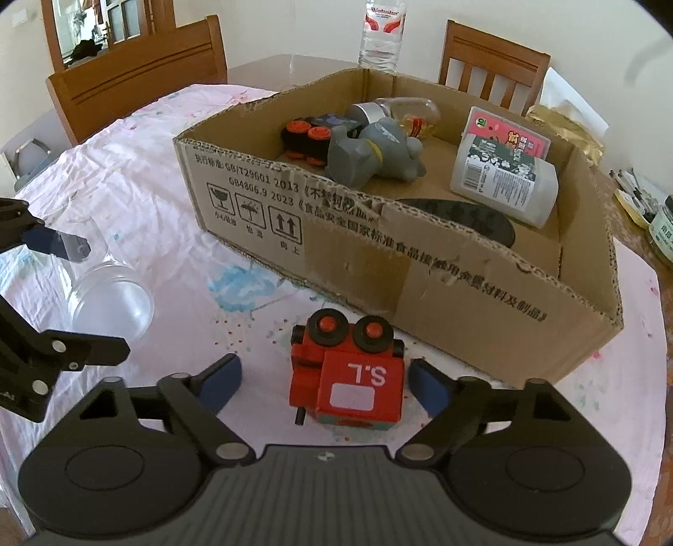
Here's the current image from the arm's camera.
Which is nearer to us in this shot, the point at (160, 191) or the point at (580, 353)?
A: the point at (160, 191) B: the point at (580, 353)
B
Is the point at (180, 219) located more distant from the camera compared to the point at (175, 111)?
A: No B: Yes
A
Can you tell me which is farther away, the point at (156, 406) or the point at (490, 353)?
A: the point at (490, 353) B: the point at (156, 406)
A
what is distance of the point at (206, 187) to the camera
A: 35 mm B: 77 mm C: 169 mm
C
